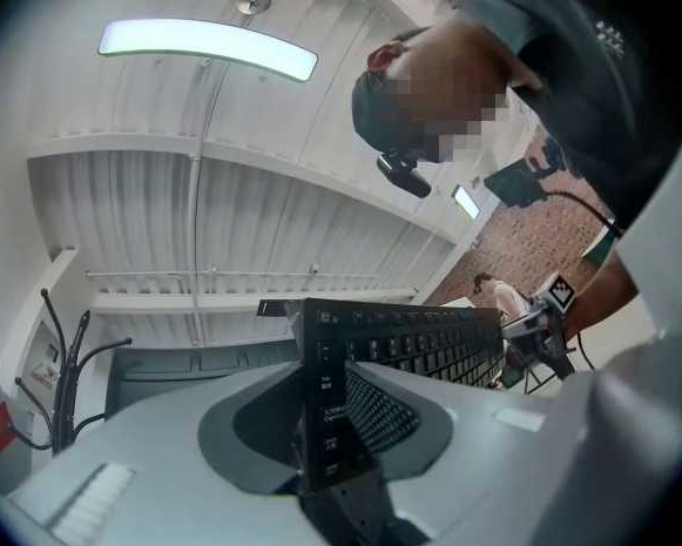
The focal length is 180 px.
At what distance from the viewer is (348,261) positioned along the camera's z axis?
2440 millimetres

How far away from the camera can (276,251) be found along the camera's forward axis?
1.794 m

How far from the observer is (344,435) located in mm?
98

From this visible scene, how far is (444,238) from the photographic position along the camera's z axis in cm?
320.1

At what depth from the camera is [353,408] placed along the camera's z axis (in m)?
0.097

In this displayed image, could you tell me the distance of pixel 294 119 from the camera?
1.092 meters

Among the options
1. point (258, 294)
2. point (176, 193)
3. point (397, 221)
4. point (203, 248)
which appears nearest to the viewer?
point (176, 193)

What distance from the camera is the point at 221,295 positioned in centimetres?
172.4

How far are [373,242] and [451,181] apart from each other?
161.9cm

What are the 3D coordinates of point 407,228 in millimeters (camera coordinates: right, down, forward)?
(1019, -681, 2592)

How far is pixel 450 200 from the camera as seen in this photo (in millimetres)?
2661

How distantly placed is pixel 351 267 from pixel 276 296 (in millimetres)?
1126

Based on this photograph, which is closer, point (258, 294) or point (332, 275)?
point (258, 294)

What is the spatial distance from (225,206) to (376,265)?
2.238 meters

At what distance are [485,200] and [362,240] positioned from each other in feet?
9.678

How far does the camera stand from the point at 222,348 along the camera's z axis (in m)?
0.516

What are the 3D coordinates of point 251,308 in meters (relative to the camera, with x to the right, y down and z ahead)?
(-1.026, 0.404, 1.868)

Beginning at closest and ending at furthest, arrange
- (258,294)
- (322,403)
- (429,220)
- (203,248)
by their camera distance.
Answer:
(322,403) < (203,248) < (258,294) < (429,220)

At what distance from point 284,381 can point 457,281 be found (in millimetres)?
4244

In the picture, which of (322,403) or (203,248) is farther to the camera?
(203,248)

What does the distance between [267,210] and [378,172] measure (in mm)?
1216

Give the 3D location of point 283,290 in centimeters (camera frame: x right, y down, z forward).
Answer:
(-74.4, 22.7, 220.6)

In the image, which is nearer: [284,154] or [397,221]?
[284,154]
